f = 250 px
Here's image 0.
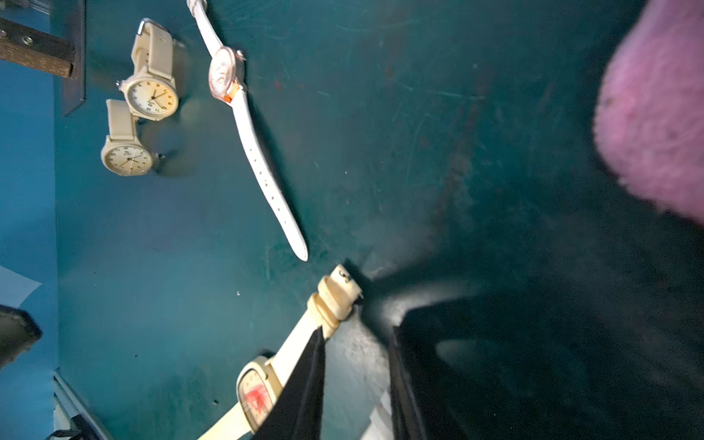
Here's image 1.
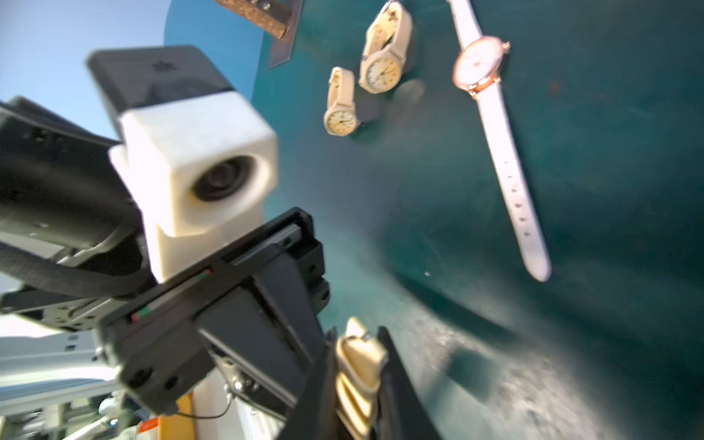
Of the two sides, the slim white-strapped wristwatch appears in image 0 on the left.
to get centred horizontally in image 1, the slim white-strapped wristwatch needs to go left.
